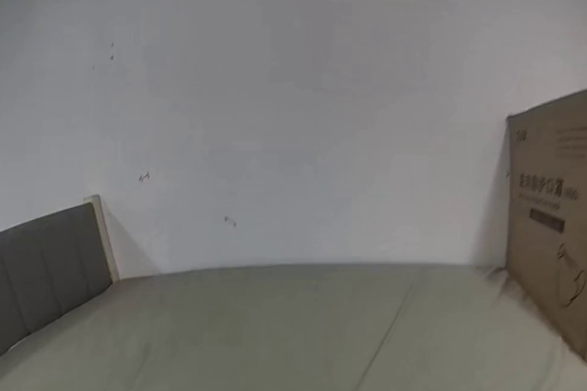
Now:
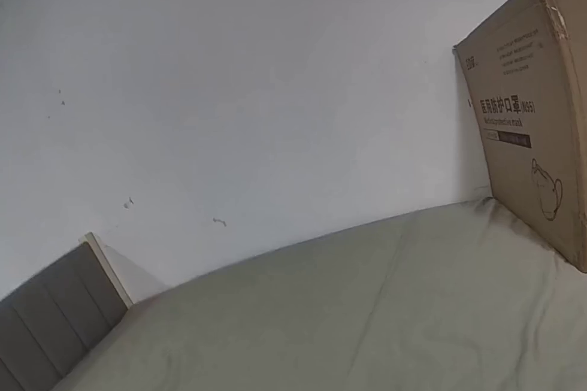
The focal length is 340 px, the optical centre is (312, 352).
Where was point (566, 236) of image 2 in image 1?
[577, 326]
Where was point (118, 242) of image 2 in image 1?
[122, 213]
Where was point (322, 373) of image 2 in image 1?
out of view
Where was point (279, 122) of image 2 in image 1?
[320, 140]
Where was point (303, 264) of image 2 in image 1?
[306, 287]
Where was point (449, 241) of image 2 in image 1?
[458, 303]
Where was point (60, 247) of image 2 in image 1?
[63, 202]
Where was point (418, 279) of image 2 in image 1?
[424, 334]
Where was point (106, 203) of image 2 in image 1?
[123, 170]
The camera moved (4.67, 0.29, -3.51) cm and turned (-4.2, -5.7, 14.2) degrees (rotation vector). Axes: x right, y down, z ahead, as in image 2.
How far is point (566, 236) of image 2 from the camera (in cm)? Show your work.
Same point in image 1: (577, 326)
Lens distortion: too large to triangulate
Estimated depth ≈ 50.0 cm
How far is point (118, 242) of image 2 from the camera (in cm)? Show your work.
Same point in image 1: (122, 213)
Lens distortion: too large to triangulate
Estimated depth ≈ 124.3 cm
